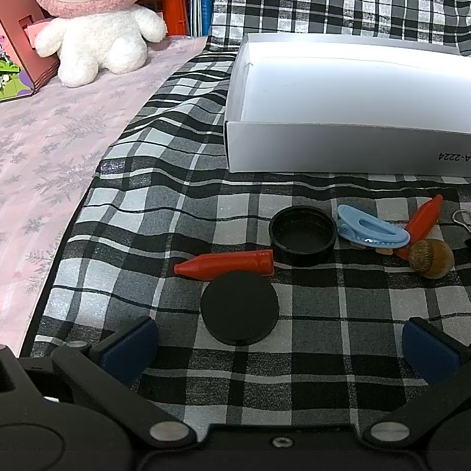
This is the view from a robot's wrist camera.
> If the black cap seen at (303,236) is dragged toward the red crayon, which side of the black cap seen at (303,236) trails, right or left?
Right
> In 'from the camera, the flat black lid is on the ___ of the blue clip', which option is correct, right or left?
Left
